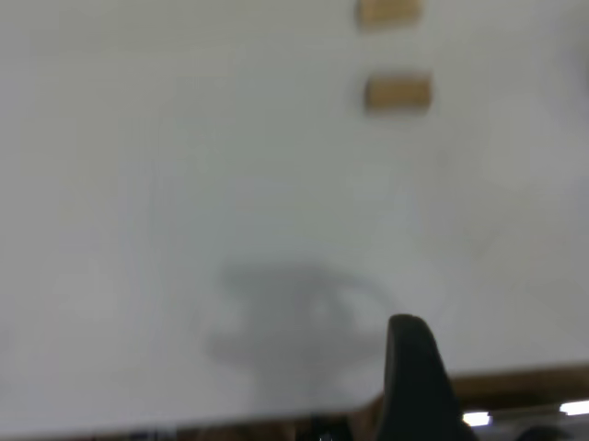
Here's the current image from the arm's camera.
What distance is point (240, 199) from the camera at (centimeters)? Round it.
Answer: ~58 centimeters
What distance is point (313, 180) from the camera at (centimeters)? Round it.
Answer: ~58 centimeters
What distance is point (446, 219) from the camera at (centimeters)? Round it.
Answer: ~57 centimeters
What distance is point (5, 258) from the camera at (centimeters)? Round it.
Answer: ~59 centimeters
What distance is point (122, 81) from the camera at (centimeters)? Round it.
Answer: ~61 centimeters
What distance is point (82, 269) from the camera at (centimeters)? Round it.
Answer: ~58 centimeters
